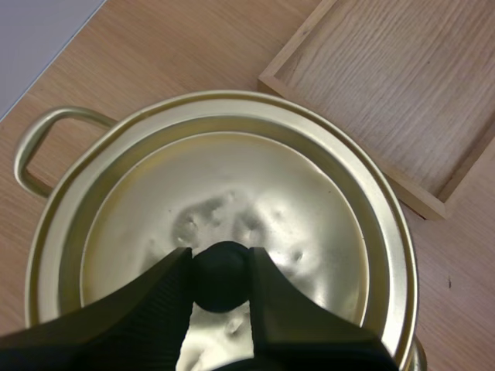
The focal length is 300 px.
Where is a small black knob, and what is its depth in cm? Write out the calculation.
Location: (220, 280)
Endpoints: (221, 242), (221, 312)
Apparent size = 312 - 242 = 70 px
True size ~ 2.7 cm
Distance from the camera = focal length * true size / apparent size = 300 * 2.7 / 70 = 11.6 cm
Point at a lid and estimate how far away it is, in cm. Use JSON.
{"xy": [233, 186], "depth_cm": 14.7}
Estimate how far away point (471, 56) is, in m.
0.224
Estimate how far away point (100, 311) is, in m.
0.070
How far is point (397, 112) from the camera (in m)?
0.221
